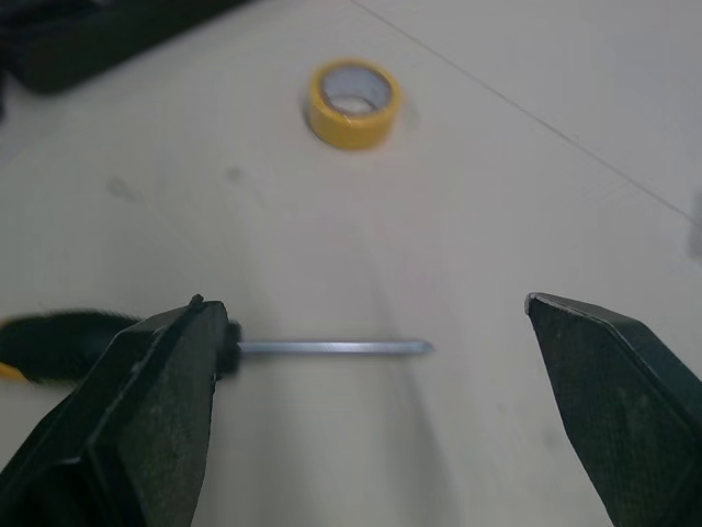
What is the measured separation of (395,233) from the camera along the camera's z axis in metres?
0.184

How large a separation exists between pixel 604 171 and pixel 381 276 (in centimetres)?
14.2

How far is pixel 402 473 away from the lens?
0.138 metres

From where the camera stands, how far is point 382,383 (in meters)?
0.151

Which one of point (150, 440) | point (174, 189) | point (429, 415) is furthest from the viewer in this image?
point (174, 189)

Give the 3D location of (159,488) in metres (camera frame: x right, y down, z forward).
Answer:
(-0.028, 0.032, 0.063)

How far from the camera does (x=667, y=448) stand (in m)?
0.059

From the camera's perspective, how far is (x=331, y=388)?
148 millimetres

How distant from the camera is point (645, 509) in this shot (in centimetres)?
6.3

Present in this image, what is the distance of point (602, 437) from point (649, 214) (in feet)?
0.609

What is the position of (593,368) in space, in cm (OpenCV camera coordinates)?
(4.2, 1.8, 7.5)

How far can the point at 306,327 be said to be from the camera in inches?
6.20

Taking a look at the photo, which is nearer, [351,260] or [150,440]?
[150,440]

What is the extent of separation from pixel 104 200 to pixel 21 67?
0.247ft

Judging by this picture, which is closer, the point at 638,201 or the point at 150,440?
the point at 150,440

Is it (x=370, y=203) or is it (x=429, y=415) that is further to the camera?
(x=370, y=203)

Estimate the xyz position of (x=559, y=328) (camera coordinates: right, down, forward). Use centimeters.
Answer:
(4.2, 1.2, 8.6)

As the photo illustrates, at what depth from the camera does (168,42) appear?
22.2 cm

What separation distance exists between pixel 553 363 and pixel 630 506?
2.9cm

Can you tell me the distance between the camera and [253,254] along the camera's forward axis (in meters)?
0.170

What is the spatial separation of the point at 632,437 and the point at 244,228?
5.77 inches

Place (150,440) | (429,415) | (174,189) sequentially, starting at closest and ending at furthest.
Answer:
(150,440), (429,415), (174,189)
